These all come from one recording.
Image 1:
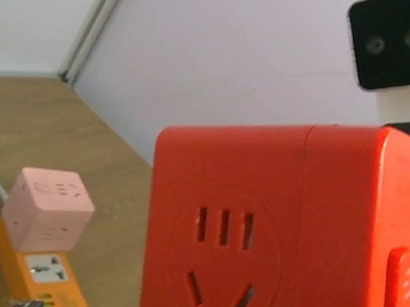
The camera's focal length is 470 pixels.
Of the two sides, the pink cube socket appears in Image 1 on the left.
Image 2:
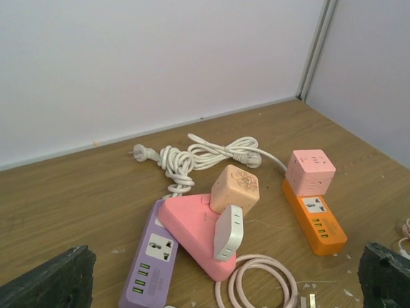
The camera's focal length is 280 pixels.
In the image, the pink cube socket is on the right.
